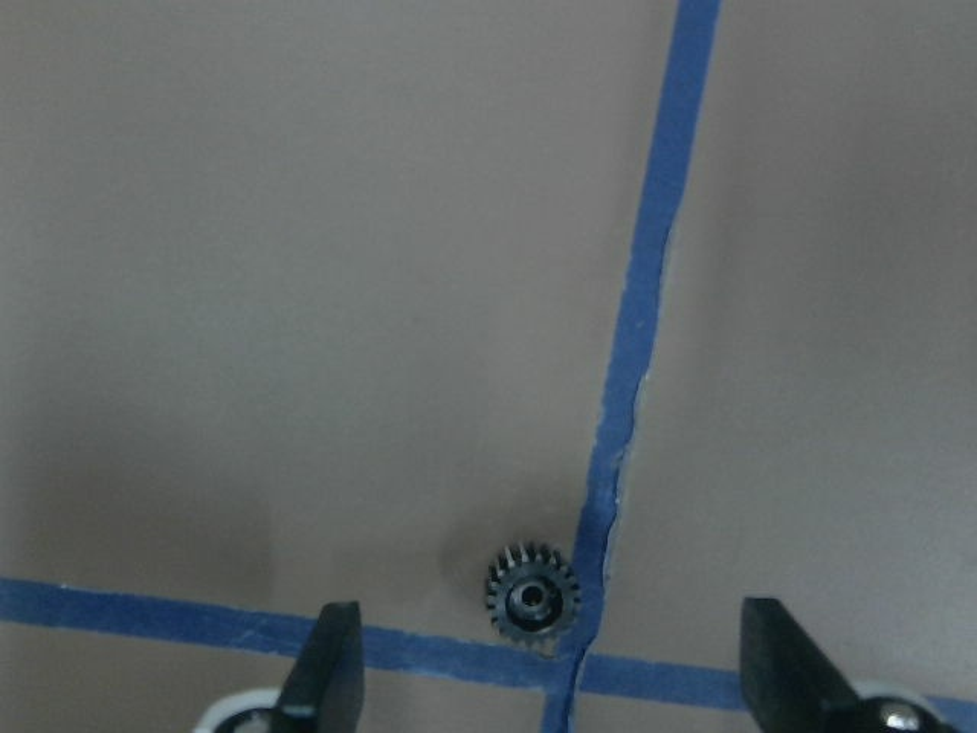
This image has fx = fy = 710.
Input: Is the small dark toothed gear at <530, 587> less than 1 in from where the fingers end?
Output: yep
